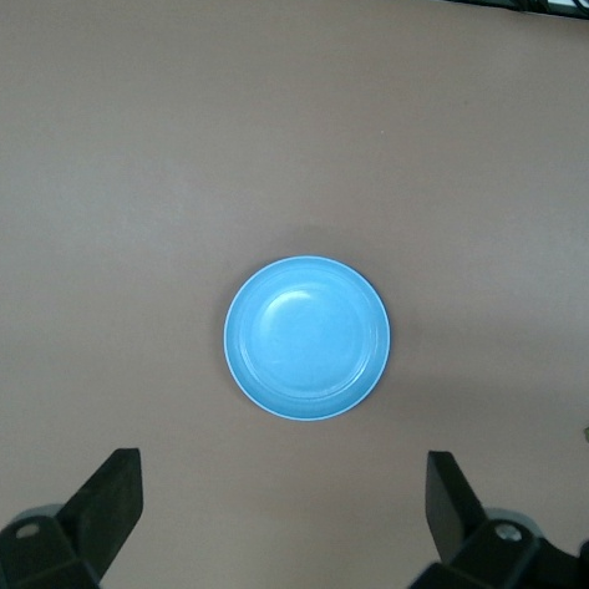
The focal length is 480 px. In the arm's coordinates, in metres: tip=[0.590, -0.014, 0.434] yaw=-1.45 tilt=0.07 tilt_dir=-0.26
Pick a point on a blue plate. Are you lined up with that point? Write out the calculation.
Blue plate: at (305, 328)
Where the gripper would land: (297, 337)
Error right in the image ≈ 0.011 m
Error up in the image ≈ 0.012 m
Image right, in the arm's axes = (cos(yaw), sin(yaw)) = (cos(-1.45), sin(-1.45)) = (0.121, -0.993)
Image up, in the arm's axes = (-sin(yaw), cos(yaw)) = (0.993, 0.121)
Move = error right × image right + error up × image up = 0.011 × (0.121, -0.993) + 0.012 × (0.993, 0.121) = (0.013, -0.009) m
Target = tip + move = (0.590, -0.014) + (0.013, -0.009) = (0.603, -0.023) m
Distance to move = √(0.013² + (-0.009)²) = 0.016 m
Lined up (within 0.02 m)? 0.016 < 0.02, so yes
